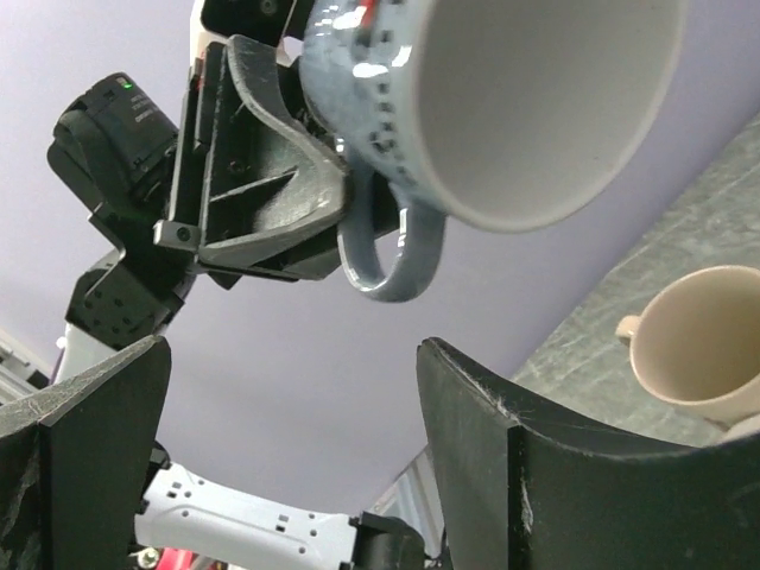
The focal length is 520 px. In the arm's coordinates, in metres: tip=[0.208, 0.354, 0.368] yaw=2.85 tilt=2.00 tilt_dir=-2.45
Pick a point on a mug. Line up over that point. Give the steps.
Mug: at (714, 337)
Where the gripper would land: below the image
Offset right in the image: about 0.135 m
Offset up in the image: about 0.187 m
Image right, in the arm's axes = (cos(yaw), sin(yaw)) = (cos(2.85), sin(2.85)) = (-0.958, 0.287)
Image up, in the arm's axes = (-sin(yaw), cos(yaw)) = (-0.287, -0.958)
Move = offset right * image right + offset up * image up = 0.135 * (-0.958, 0.287) + 0.187 * (-0.287, -0.958) = (-0.183, -0.140) m
Target = tip + move = (0.208, 0.354) + (-0.183, -0.140) = (0.025, 0.214) m
Length of the move = sqrt((-0.183)^2 + (-0.140)^2) = 0.230 m
Lined up already (within 0.02 m)? 0.230 >= 0.02, so no
